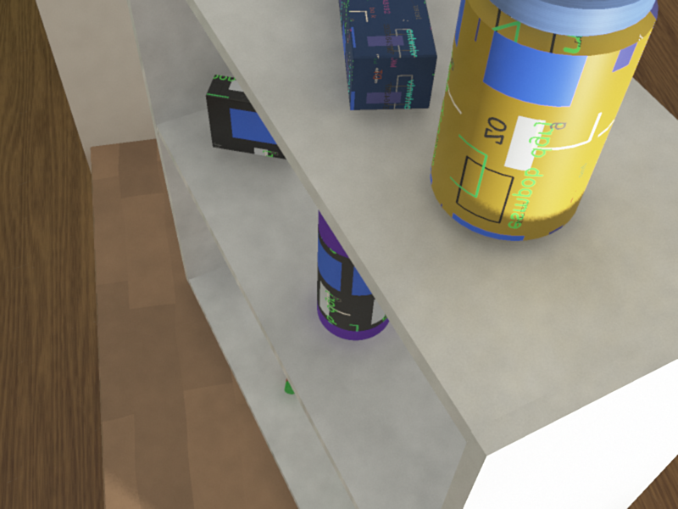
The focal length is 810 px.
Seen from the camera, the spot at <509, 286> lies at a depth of 38cm.
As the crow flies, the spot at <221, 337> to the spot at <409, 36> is 63cm.
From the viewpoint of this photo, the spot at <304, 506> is 87cm away.
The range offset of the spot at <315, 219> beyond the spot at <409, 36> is 33cm.
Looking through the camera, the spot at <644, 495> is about 183cm away.
